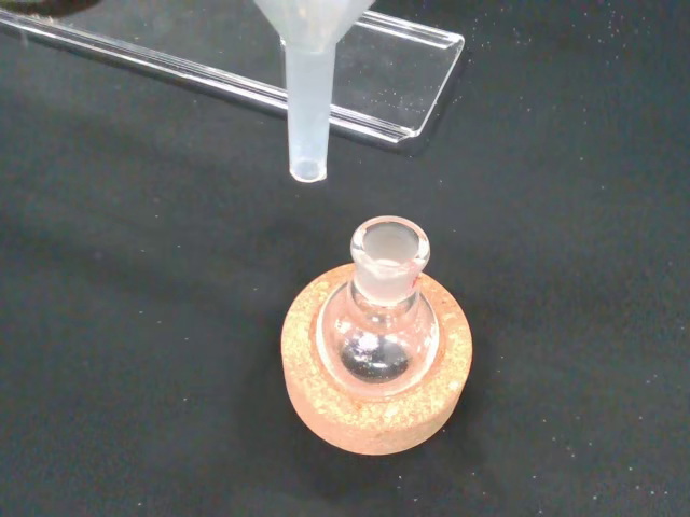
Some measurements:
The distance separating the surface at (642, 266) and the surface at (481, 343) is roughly 9.5 cm.
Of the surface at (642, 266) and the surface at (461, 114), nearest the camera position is the surface at (642, 266).
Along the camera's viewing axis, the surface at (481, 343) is 30.1 cm out.
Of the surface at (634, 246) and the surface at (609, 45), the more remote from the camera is the surface at (609, 45).
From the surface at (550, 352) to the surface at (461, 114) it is 15.7 cm.
